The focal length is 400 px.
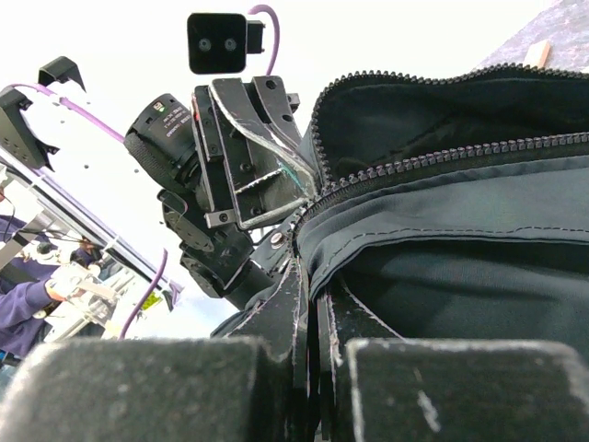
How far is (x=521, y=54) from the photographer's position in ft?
2.03

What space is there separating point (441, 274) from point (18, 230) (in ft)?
2.94

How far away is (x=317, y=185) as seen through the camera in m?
0.20

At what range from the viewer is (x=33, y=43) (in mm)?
690

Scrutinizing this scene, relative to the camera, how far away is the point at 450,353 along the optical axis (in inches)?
1.28

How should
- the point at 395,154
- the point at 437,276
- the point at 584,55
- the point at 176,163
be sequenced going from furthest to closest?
the point at 584,55
the point at 176,163
the point at 395,154
the point at 437,276

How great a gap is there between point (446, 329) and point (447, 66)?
2.521 ft

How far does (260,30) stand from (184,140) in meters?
0.11

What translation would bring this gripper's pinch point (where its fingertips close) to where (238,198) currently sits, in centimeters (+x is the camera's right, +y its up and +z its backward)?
(-4.3, 3.2, -11.1)

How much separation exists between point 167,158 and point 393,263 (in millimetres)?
265

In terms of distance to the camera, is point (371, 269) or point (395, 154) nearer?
point (371, 269)

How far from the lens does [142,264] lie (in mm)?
864

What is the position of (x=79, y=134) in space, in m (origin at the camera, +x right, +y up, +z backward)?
(-0.221, 0.089, -0.423)

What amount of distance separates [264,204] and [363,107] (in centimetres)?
9.6

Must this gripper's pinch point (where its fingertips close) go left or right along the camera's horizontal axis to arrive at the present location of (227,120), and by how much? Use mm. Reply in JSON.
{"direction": "left", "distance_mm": 52}

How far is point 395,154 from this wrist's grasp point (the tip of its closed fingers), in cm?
8.3

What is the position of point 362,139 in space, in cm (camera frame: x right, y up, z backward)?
(3.3, 4.0, -19.2)

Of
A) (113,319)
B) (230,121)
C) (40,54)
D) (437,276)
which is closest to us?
(437,276)

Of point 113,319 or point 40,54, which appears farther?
point 113,319

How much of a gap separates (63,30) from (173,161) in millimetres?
520

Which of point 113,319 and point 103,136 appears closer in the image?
point 103,136

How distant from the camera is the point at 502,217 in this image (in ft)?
0.43

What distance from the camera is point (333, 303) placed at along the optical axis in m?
0.10

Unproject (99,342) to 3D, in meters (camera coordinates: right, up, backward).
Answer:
(-0.017, -0.011, -0.036)

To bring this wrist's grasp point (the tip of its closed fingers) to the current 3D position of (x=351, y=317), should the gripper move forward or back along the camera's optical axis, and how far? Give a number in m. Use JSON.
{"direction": "back", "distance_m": 0.061}

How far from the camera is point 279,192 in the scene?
0.24 m

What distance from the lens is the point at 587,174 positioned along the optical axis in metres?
0.14
